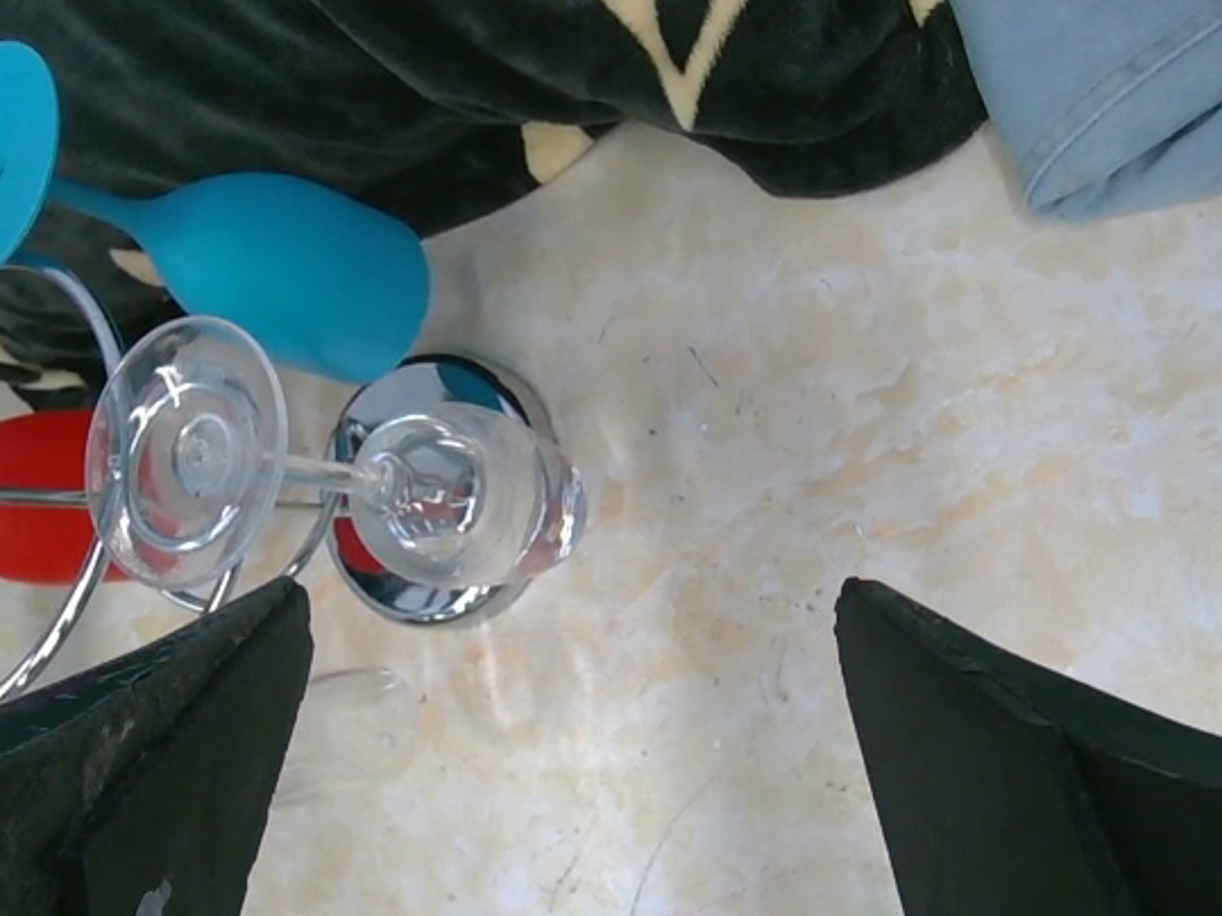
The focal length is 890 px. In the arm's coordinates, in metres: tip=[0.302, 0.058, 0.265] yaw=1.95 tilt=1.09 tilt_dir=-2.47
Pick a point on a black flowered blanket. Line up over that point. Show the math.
Black flowered blanket: pixel (422, 66)
Spot straight below the gripper: (872, 598)
Error right in the image ≈ -0.147 m
Error up in the image ≈ 0.212 m
Image right, in the arm's axes = (cos(yaw), sin(yaw)) = (cos(1.95), sin(1.95)) = (-0.370, 0.929)
Image up, in the arm's axes = (-sin(yaw), cos(yaw)) = (-0.929, -0.370)
Move = error right · image right + error up · image up = -0.147 · (-0.370, 0.929) + 0.212 · (-0.929, -0.370) = (-0.143, -0.215) m
New position = tip + move = (0.302, 0.058) + (-0.143, -0.215) = (0.159, -0.157) m
Distance to move = √((-0.143)² + (-0.215)²) = 0.258 m
Already lined up (within 0.02 m)? 0.258 ≥ 0.02, so no
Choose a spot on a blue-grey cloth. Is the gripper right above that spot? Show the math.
Blue-grey cloth: pixel (1148, 55)
Spot straight below the gripper: (872, 598)
Error right in the image ≈ 0.110 m
Error up in the image ≈ 0.184 m
Image right, in the arm's axes = (cos(yaw), sin(yaw)) = (cos(1.95), sin(1.95)) = (-0.370, 0.929)
Image up, in the arm's axes = (-sin(yaw), cos(yaw)) = (-0.929, -0.370)
Move = error right · image right + error up · image up = 0.110 · (-0.370, 0.929) + 0.184 · (-0.929, -0.370) = (-0.212, 0.034) m
New position = tip + move = (0.302, 0.058) + (-0.212, 0.034) = (0.090, 0.092) m
Distance to move = √((-0.212)² + 0.034²) = 0.215 m
Lined up (within 0.02 m)? 0.215 ≥ 0.02, so no
